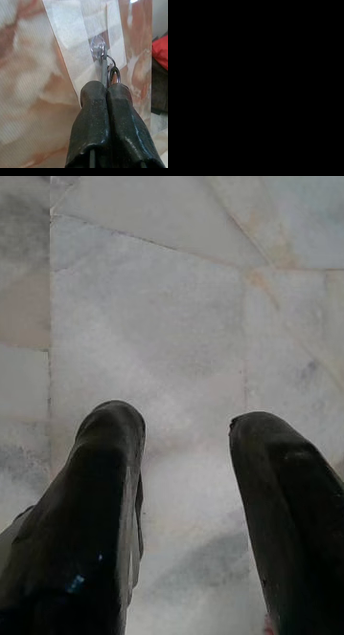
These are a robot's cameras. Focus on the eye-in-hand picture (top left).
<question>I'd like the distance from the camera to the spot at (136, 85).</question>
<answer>Close to 25.1 centimeters.</answer>
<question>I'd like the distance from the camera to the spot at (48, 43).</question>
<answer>Close to 11.1 centimeters.</answer>
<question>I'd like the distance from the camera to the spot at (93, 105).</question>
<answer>Close to 6.7 centimeters.</answer>
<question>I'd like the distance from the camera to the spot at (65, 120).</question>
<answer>Close to 13.9 centimeters.</answer>
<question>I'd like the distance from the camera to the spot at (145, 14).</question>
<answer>Close to 22.0 centimeters.</answer>
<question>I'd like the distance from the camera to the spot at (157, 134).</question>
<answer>Close to 96.7 centimeters.</answer>
